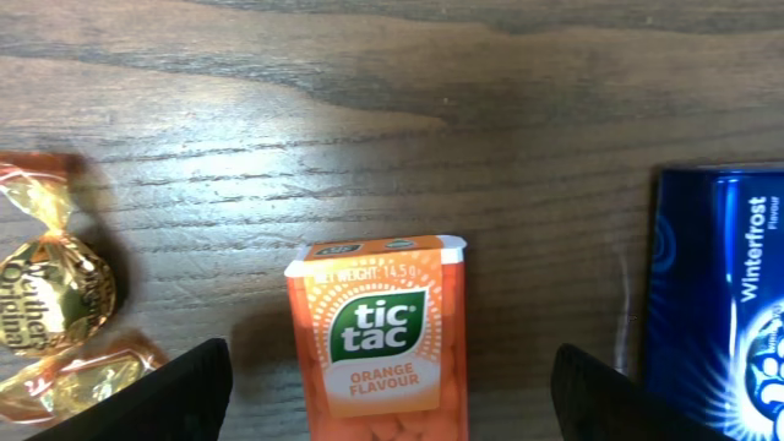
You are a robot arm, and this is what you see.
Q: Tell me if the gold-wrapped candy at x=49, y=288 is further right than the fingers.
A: nope
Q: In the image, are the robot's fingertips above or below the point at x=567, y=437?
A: above
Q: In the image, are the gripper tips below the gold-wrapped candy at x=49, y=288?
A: yep
